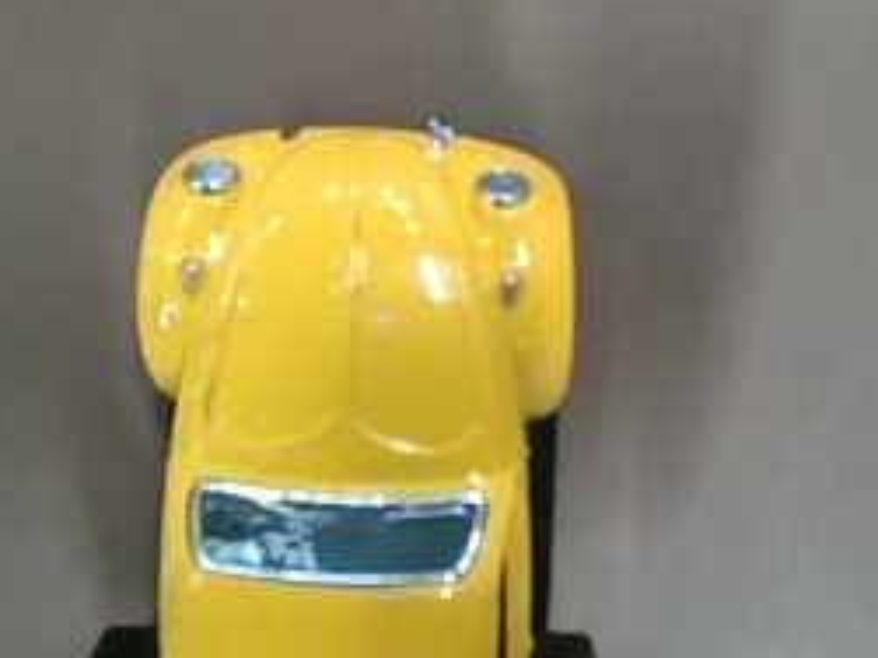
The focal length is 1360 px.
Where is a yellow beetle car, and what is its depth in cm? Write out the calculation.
Pixel: (351, 288)
Endpoints: (163, 581), (530, 569)
Size in the image = sqrt((530 - 163)^2 + (581 - 569)^2) = 367 px
Real size ≈ 3.7 cm
Depth = focal length * real size / size in the image = 1360 * 3.7 / 367 = 13.7 cm
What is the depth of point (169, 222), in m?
0.139
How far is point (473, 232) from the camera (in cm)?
13.7
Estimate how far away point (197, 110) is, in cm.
15.4
